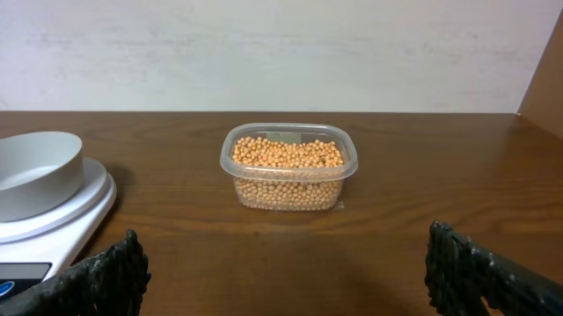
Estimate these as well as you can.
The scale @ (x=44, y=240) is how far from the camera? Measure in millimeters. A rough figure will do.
~282 mm.
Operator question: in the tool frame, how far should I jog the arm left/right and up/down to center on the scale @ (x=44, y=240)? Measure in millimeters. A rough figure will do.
Left by 235 mm, down by 122 mm.
